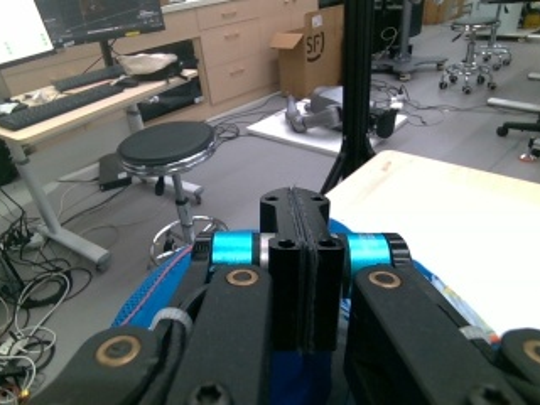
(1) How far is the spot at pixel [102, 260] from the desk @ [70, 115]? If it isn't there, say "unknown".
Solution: About 0.59 m.
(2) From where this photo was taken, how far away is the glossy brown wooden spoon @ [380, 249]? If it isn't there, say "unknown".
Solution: unknown
